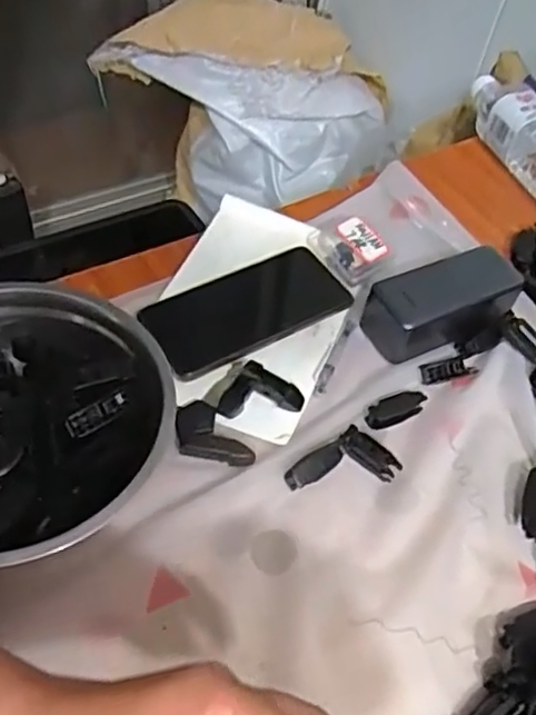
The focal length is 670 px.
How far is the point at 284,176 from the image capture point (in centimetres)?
121.5

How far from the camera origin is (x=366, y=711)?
38.4cm

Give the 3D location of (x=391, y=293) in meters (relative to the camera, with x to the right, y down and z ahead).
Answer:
(0.101, -0.050, 0.539)

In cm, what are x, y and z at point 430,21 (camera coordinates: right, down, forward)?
(32.8, -66.3, 135.7)

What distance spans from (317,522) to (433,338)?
0.19 m

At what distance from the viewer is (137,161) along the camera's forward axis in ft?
5.38

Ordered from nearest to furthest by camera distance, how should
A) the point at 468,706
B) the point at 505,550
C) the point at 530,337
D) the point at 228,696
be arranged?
the point at 228,696 → the point at 468,706 → the point at 505,550 → the point at 530,337

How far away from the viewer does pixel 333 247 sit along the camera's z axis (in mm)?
607

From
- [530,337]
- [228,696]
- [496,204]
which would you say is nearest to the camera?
[228,696]

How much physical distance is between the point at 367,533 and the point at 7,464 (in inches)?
9.27

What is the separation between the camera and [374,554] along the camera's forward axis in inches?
17.31

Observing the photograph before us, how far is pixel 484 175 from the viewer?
0.71 meters

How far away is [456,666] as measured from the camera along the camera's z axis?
0.40 meters

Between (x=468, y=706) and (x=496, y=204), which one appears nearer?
(x=468, y=706)

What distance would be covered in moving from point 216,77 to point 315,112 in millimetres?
173

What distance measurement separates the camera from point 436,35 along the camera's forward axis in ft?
4.50

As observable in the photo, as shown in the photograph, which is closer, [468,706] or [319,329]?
[468,706]

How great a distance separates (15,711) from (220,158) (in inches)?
42.82

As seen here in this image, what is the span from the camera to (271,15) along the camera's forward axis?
3.585ft

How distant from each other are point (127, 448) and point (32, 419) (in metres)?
0.07

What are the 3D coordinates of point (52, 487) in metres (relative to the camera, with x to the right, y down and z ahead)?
(-0.128, 0.079, 0.404)

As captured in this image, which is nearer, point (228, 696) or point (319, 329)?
point (228, 696)

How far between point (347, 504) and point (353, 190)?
1.092ft
